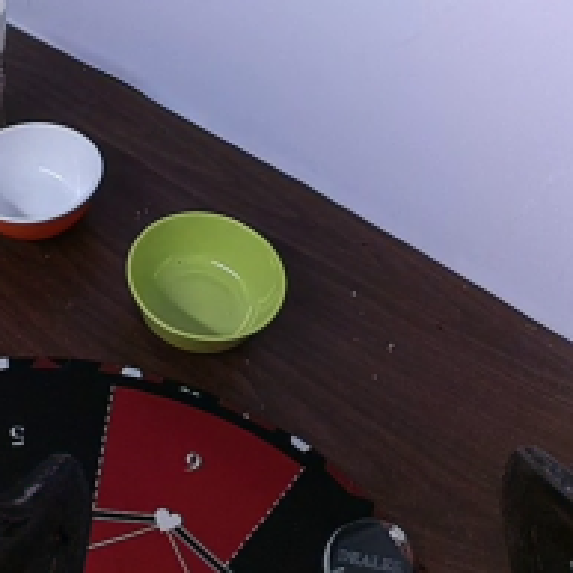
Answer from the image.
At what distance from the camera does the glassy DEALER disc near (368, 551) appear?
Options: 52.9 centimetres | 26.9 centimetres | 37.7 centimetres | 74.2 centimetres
26.9 centimetres
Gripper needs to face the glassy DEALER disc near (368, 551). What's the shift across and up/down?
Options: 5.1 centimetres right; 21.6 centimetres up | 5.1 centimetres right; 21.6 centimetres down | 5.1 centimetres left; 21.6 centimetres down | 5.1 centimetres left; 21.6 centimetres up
5.1 centimetres right; 21.6 centimetres down
